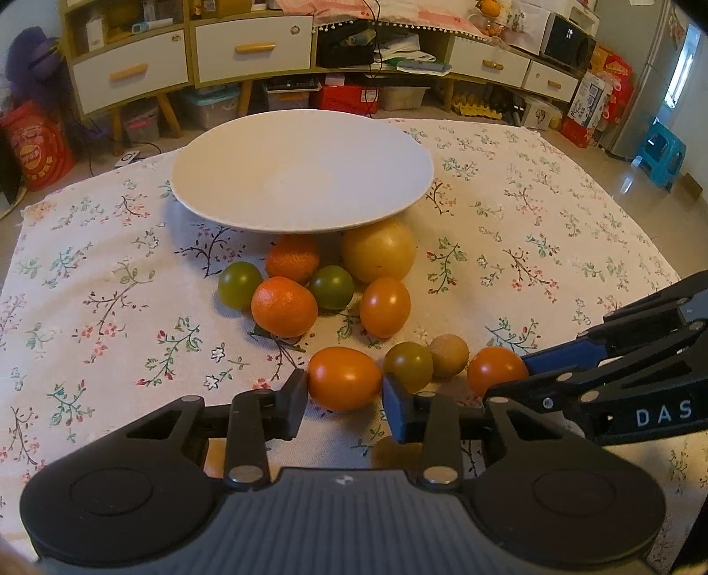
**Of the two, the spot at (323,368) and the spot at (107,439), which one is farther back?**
Probably the spot at (323,368).

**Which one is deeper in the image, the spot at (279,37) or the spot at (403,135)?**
That's the spot at (279,37).

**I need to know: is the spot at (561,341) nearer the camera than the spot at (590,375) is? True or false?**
False

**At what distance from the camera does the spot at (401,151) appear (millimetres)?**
270 mm from the camera.

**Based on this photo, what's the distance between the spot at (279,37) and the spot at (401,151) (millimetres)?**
roughly 852 mm

